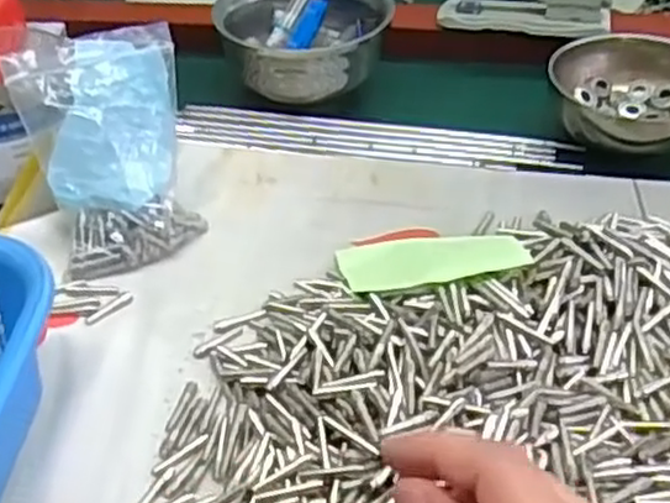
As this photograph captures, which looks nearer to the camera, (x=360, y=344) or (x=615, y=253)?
(x=360, y=344)

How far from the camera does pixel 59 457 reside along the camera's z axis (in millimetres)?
372

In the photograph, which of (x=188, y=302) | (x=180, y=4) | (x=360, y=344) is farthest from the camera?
(x=180, y=4)

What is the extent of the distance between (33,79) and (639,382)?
13.40 inches

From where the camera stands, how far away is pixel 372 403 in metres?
0.373

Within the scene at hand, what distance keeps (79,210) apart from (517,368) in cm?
25.4

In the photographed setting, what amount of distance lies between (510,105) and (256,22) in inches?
7.74

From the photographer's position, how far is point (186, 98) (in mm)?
602

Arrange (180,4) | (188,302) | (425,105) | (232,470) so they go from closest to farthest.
(232,470) → (188,302) → (425,105) → (180,4)

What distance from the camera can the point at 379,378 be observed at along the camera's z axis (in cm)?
38.1

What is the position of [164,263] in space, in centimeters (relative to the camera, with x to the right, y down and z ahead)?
(-9.8, 0.7, 47.2)

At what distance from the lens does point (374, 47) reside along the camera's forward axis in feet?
1.926

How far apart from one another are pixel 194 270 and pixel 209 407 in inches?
3.96

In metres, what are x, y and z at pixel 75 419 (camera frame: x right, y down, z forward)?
(-0.123, 0.080, 0.388)

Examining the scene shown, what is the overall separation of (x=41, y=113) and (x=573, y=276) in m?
0.294

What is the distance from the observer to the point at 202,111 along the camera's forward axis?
0.601 meters

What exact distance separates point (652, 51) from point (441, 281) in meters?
0.238

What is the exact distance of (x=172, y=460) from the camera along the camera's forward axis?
14.56 inches

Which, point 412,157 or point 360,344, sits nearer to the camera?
point 360,344

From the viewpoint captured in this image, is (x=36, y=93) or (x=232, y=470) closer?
(x=232, y=470)

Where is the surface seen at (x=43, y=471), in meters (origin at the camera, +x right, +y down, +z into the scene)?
(-0.131, 0.099, 0.367)

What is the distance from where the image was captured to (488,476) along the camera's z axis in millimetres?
222

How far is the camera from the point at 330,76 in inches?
22.78
